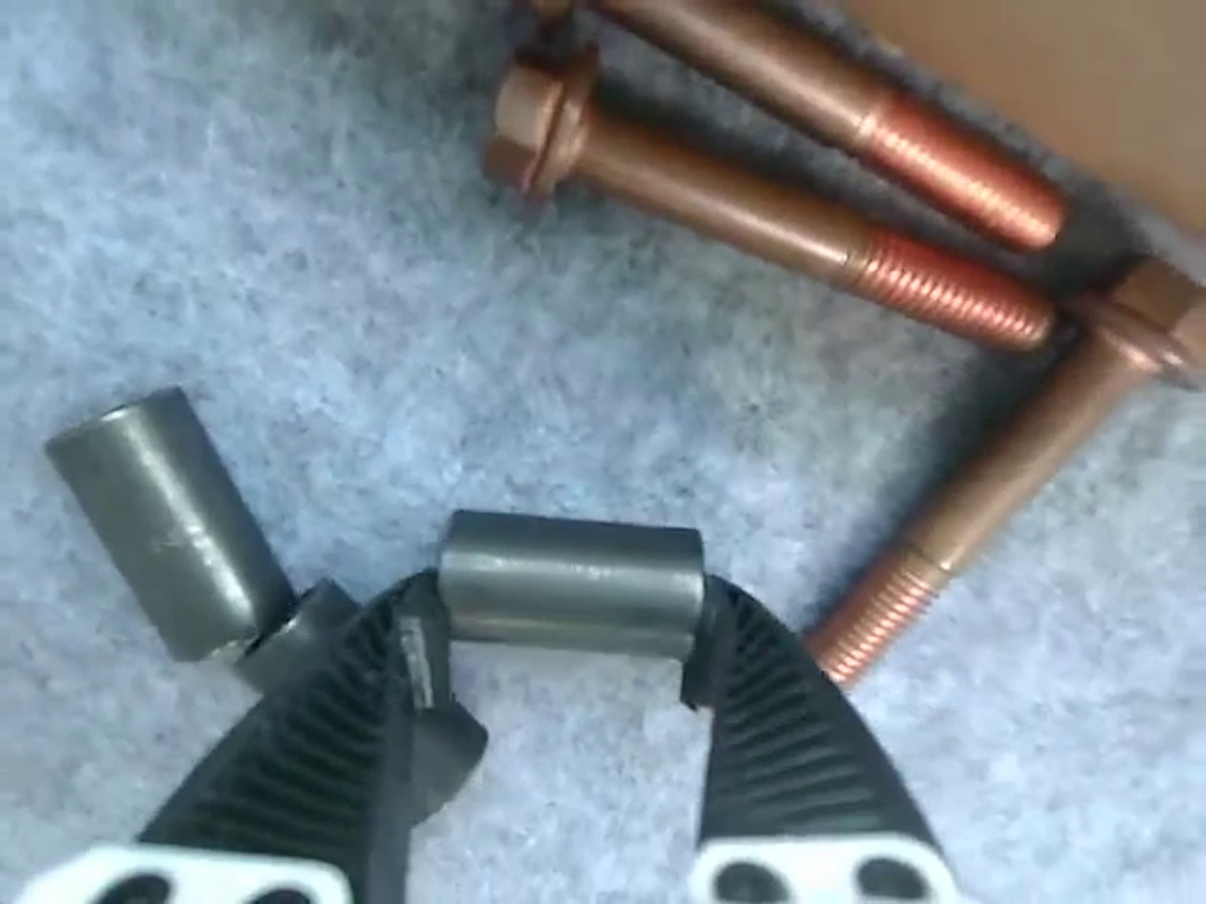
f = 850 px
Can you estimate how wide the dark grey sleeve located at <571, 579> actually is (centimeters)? about 1.6 centimeters
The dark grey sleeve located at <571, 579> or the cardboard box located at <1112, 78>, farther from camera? the dark grey sleeve
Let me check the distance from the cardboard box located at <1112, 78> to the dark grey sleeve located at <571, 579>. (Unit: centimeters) about 7.3 centimeters
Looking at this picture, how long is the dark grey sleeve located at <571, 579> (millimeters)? about 33 millimeters
